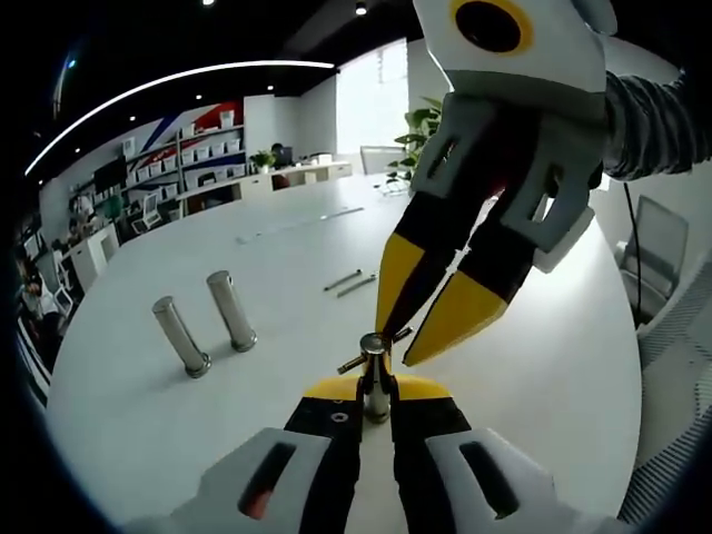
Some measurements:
| 3D dist point <245, 100> to the short metal pin at <377, 377> | 5940 mm. |
